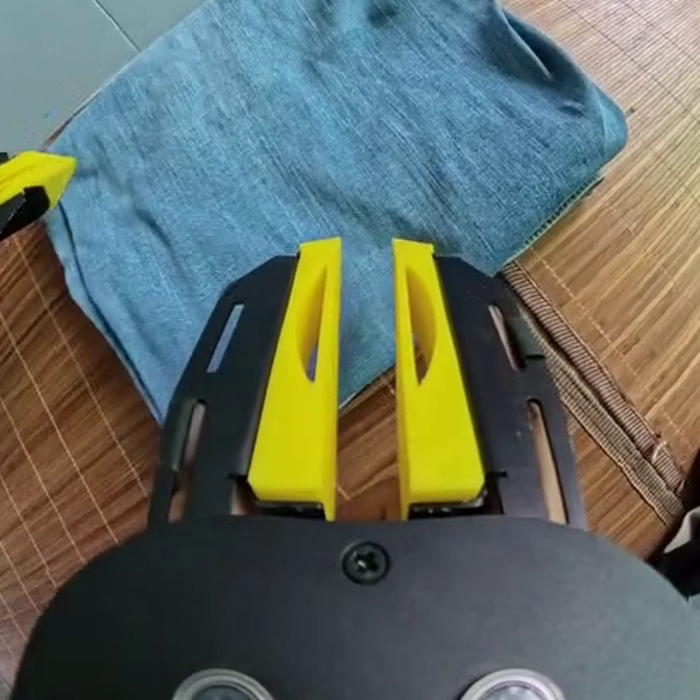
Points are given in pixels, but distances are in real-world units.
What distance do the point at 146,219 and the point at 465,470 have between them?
0.243m

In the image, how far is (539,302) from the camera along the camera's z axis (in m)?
0.213

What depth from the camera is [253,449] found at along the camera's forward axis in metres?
0.073

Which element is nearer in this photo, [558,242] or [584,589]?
[584,589]

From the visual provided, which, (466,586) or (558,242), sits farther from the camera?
(558,242)

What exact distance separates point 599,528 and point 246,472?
0.769ft

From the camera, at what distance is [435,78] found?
0.646ft

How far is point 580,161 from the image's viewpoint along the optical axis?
0.588ft

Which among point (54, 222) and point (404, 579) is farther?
point (54, 222)

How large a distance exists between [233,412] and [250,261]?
0.507ft

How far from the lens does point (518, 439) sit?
2.75 inches

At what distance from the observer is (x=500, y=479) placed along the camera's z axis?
0.217ft

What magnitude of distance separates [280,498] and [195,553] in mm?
19

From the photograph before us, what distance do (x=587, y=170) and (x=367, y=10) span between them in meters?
0.185

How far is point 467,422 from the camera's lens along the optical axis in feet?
0.241

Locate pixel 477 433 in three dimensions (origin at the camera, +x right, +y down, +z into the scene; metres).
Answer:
(0.024, 0.016, 0.072)

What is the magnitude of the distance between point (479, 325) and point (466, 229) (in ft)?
0.414

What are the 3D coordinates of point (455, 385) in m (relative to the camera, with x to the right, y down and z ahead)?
(0.021, 0.008, 0.079)

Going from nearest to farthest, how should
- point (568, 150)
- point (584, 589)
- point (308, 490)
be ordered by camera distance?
point (584, 589), point (308, 490), point (568, 150)

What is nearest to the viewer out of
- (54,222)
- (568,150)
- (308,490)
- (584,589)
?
(584,589)

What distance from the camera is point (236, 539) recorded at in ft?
0.180

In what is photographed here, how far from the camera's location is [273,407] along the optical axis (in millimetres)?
78

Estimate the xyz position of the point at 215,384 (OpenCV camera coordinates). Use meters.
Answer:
(-0.028, 0.008, 0.082)
